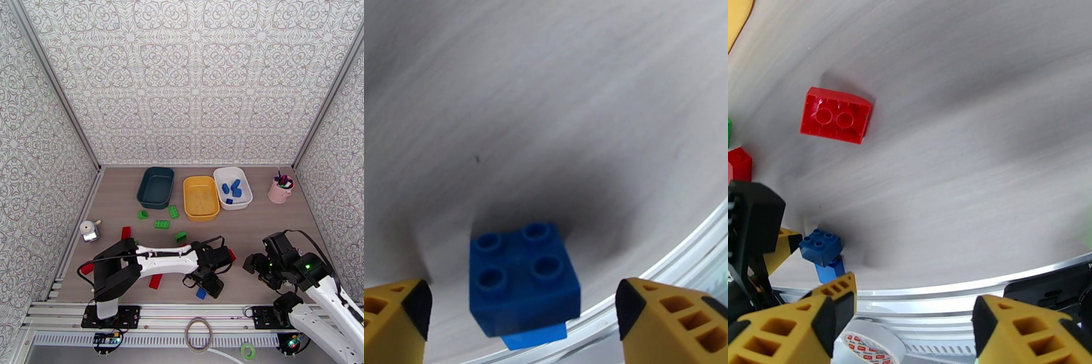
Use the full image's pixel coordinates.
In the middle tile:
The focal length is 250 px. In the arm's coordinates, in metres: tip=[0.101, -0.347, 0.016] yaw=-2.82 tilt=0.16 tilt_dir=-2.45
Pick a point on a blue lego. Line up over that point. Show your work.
Blue lego: pixel (524, 280)
Spot straight below the gripper: (517, 280)
Offset right in the image ≈ -0.002 m
Offset up in the image ≈ 0.029 m
Image right, in the arm's axes = (cos(yaw), sin(yaw)) = (cos(-2.82), sin(-2.82)) = (-0.949, -0.316)
Image up, in the arm's axes = (-sin(yaw), cos(yaw)) = (0.316, -0.949)
Move = offset right × image right + offset up × image up = -0.002 × (-0.949, -0.316) + 0.029 × (0.316, -0.949) = (0.011, -0.027) m
Goal = tip + move = (0.101, -0.347) + (0.011, -0.027) = (0.112, -0.374) m
Distance to move = √(0.011² + (-0.027)²) = 0.029 m
Already lined up (within 0.02 m)? 0.029 ≥ 0.02, so no
